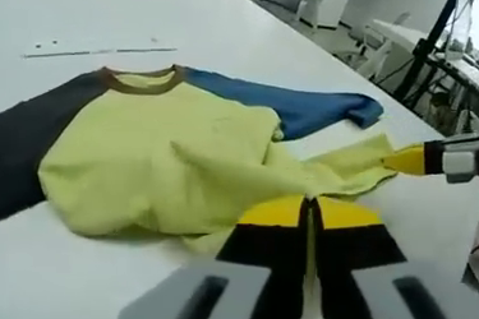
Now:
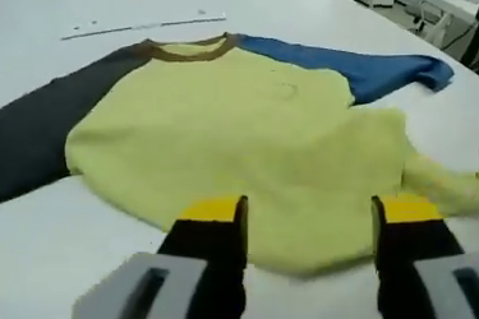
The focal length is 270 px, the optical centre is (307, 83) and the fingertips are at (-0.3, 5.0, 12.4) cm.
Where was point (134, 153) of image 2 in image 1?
[96, 181]
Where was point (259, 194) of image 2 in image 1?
[201, 222]
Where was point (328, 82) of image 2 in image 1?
[263, 119]
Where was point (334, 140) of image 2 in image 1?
[265, 174]
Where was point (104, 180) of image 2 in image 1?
[70, 207]
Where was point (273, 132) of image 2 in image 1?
[214, 166]
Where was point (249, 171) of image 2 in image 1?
[193, 200]
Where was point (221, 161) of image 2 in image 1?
[169, 191]
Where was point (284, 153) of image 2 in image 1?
[221, 184]
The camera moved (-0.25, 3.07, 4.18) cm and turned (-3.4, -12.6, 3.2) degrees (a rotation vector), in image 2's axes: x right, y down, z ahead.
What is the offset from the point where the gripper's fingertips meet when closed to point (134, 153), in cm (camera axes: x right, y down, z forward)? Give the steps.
Same point in image 1: (96, 181)
Lens distortion: too large to triangulate
Depth by eye ~ 17.6 cm
Right of the camera ~ -13.7 cm
Down from the camera ~ 5.6 cm
Offset = (right, down, depth) - fingertips = (-13.7, 5.6, 17.6) - (-0.3, 5.0, 12.4) = (-13.4, 0.6, 5.2) cm
Between the fingers? no
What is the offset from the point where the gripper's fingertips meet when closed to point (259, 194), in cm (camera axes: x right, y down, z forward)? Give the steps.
Same point in image 1: (201, 222)
Lens distortion: too large to triangulate
Depth by eye ~ 18.2 cm
Right of the camera ~ -3.5 cm
Down from the camera ~ 8.1 cm
Offset = (right, down, depth) - fingertips = (-3.5, 8.1, 18.2) - (-0.3, 5.0, 12.4) = (-3.2, 3.1, 5.8) cm
Between the fingers? no
